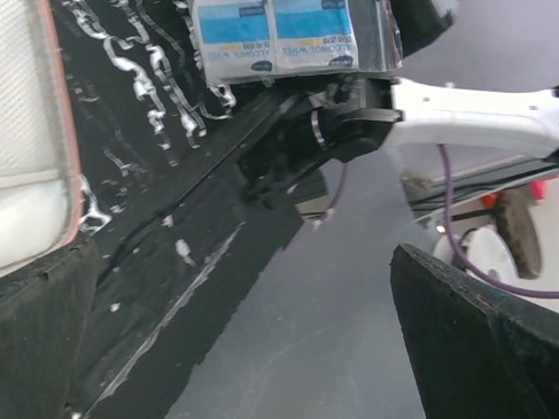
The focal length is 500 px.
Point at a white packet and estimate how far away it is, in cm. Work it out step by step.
Pixel: (313, 40)
Edges: (274, 31), (351, 22)
Size in pixels = sqrt((351 - 274)^2 + (31 - 22)^2) = 78 px
Actual size ≈ 4.9 cm
Depth = focal length * actual size / size in pixels = 500 * 4.9 / 78 = 31.4 cm
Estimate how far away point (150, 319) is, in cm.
42.0
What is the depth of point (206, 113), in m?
0.54
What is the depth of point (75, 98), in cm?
41.9
